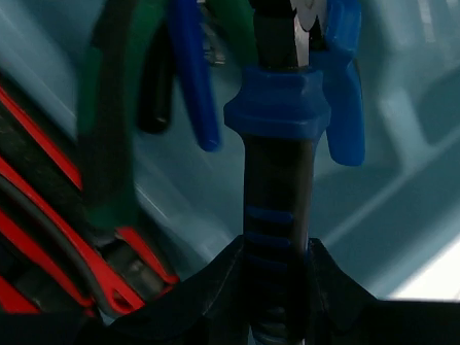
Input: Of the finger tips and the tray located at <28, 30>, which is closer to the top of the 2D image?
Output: The tray located at <28, 30>.
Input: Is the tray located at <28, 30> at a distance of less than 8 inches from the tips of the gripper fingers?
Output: Yes.
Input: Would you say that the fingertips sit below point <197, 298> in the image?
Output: No.
